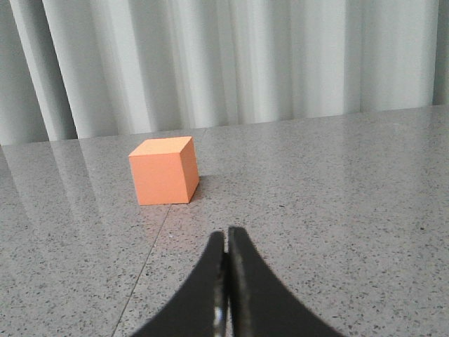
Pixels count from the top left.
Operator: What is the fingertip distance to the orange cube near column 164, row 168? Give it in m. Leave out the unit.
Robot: 0.278
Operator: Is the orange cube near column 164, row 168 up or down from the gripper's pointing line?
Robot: down
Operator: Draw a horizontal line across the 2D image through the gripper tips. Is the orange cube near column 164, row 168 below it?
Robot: no
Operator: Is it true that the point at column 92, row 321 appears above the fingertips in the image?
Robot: no
